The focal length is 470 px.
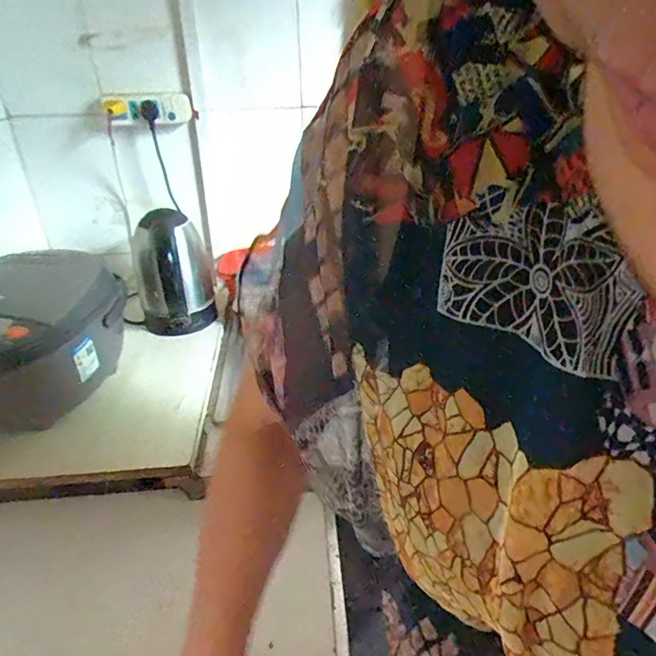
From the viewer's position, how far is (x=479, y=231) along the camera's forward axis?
17.5cm

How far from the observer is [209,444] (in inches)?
28.27

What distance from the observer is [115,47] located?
3.423ft

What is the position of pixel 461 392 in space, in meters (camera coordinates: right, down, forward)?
(0.053, 0.026, 0.188)

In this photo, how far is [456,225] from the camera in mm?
179

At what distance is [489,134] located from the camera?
0.169m

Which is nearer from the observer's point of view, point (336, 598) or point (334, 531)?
point (336, 598)

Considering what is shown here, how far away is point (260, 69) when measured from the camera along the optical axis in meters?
1.078

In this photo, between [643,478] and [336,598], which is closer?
[643,478]

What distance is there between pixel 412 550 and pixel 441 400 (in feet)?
0.258

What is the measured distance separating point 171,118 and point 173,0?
213 millimetres

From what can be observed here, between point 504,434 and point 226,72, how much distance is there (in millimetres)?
1041

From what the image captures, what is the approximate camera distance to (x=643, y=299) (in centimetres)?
15.1

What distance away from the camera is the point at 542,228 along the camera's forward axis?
166 millimetres

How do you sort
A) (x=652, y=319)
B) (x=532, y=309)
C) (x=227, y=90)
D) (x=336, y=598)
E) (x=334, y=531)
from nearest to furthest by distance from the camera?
1. (x=652, y=319)
2. (x=532, y=309)
3. (x=336, y=598)
4. (x=334, y=531)
5. (x=227, y=90)

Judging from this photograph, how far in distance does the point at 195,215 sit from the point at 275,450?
0.969 metres

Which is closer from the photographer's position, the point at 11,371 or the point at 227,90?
the point at 11,371

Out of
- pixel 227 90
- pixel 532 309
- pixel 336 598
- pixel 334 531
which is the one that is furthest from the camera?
pixel 227 90

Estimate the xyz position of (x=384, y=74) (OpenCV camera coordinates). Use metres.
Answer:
(0.021, -0.095, 0.178)

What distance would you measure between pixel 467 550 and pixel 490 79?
0.181 metres

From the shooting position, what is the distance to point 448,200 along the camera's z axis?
0.593 ft

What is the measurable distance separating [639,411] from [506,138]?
0.102 metres

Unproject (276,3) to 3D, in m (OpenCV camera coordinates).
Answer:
(-0.118, -0.743, 1.089)
